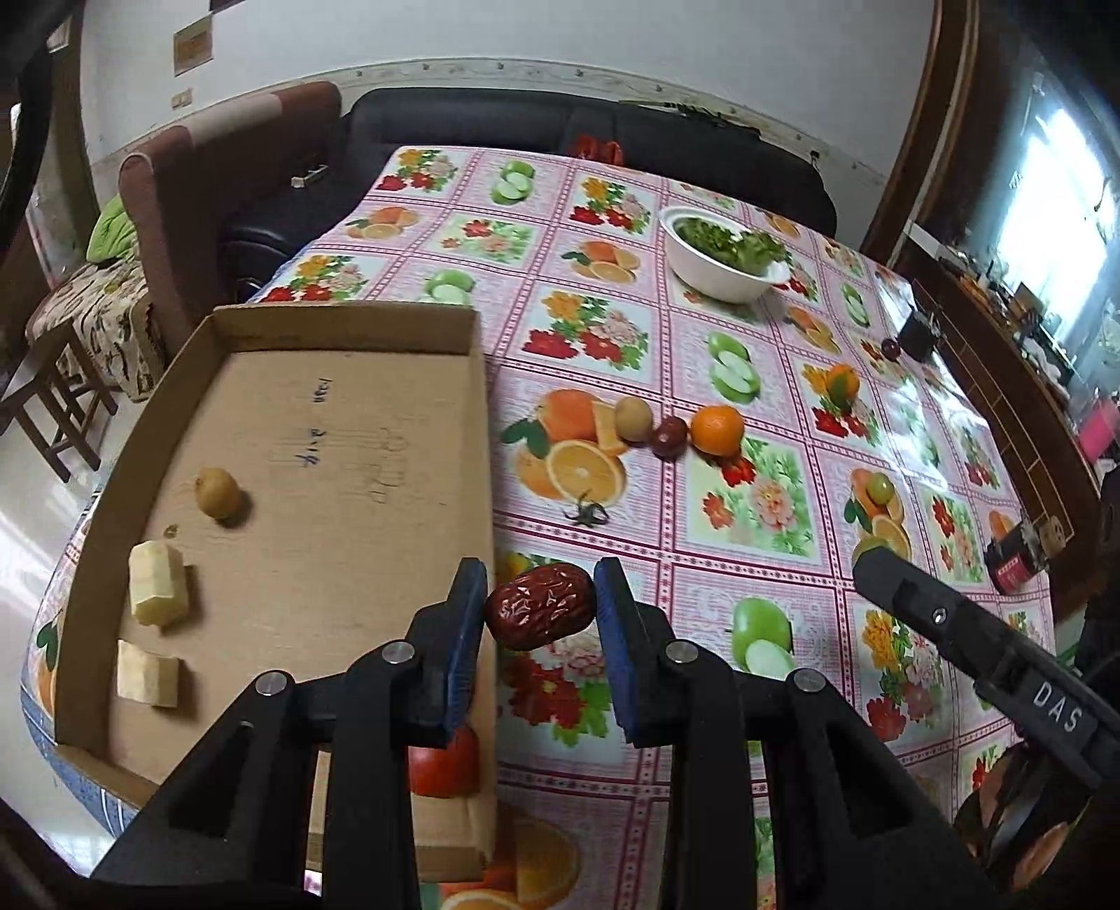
Looking at a transparency of this image from its reverse side, is the cardboard tray at x=348, y=418 to the right or left? Right
If the image were rotated 180 degrees, which side of the red date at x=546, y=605 would the brown kiwi-like fruit at x=215, y=488 be on, right or left? Right
Which would a tape measure from the camera show a bigger reading for, the red date or the brown kiwi-like fruit at x=215, y=488? The brown kiwi-like fruit
Relative to the red date, does the brown kiwi-like fruit at x=215, y=488 belong to the background or the foreground of the shot? The background
If the camera were pointing due north, would the red date be west or east of the brown kiwi-like fruit at x=215, y=488? East
